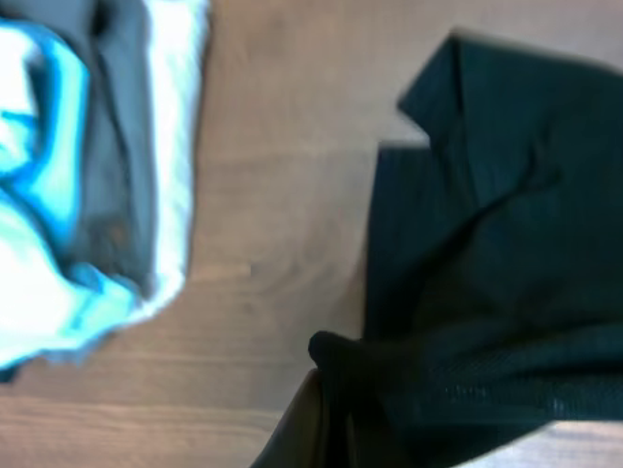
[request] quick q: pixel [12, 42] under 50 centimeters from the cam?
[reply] yes
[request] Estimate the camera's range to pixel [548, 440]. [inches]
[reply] about 12.8 inches
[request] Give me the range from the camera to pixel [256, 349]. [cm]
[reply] about 37.2 centimeters
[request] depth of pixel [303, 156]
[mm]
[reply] about 368 millimeters
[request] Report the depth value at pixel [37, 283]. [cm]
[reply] about 24.6 centimeters
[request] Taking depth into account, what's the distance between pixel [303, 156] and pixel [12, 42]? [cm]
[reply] about 20.1 centimeters
